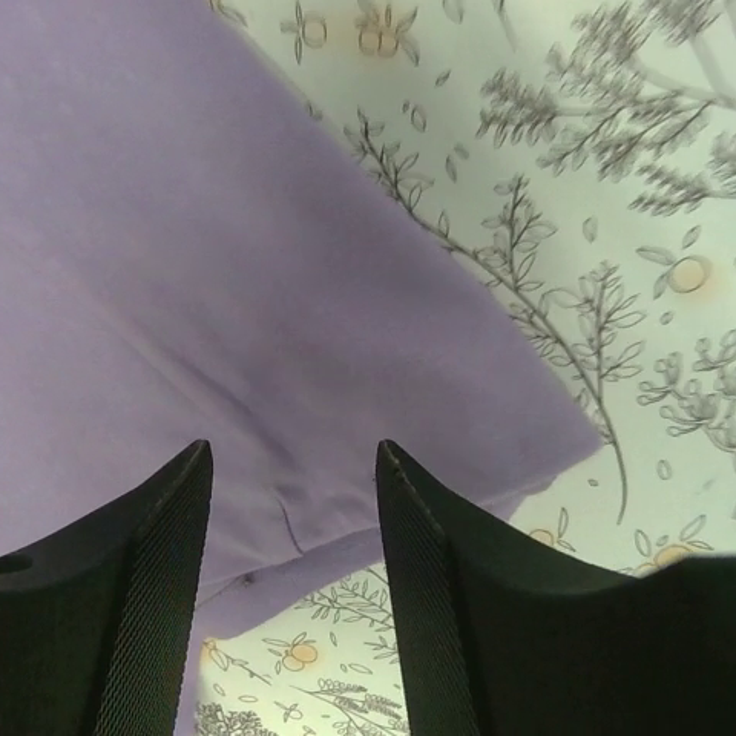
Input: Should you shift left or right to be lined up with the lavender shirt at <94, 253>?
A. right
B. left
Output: B
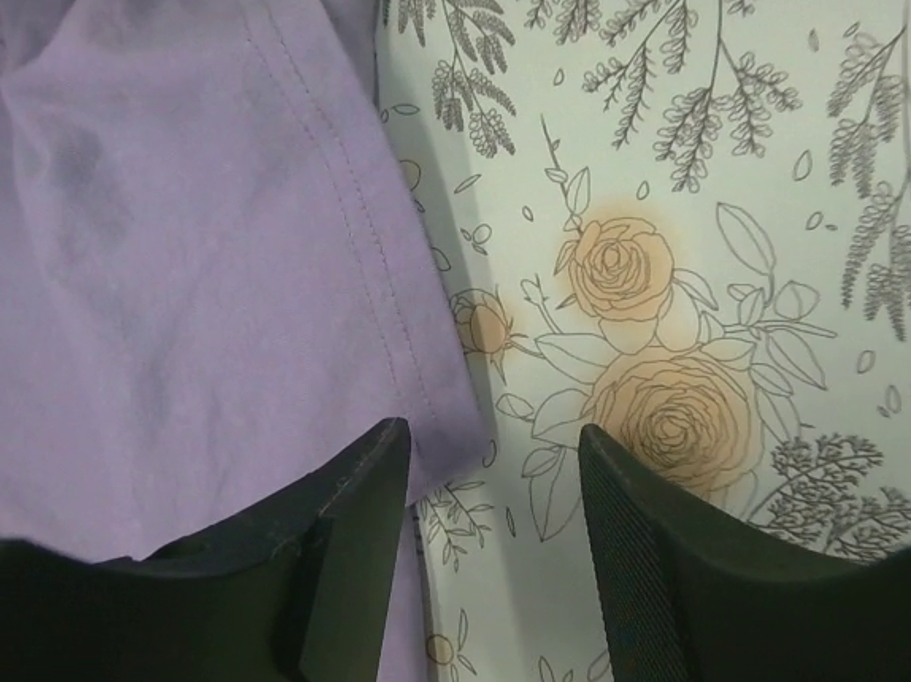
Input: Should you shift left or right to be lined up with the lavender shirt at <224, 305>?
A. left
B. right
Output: A
